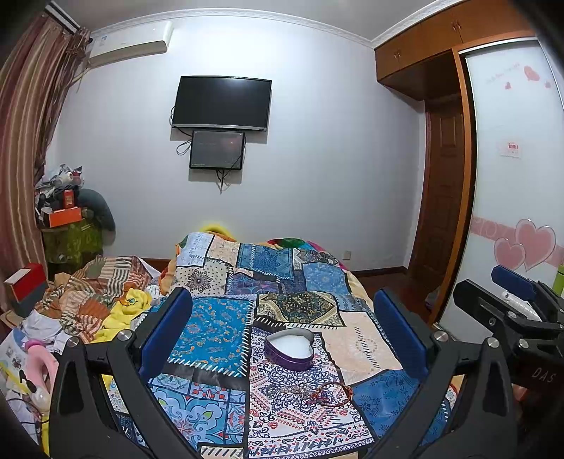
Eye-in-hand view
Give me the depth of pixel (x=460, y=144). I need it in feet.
4.6 feet.
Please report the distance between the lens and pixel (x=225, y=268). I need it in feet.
Estimated at 2.7 feet.
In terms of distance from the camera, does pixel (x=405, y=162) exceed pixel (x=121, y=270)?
Yes
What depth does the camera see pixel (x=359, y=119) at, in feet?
I'd say 5.6 feet.
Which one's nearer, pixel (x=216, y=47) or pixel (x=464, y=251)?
Pixel (x=464, y=251), by the look of it.
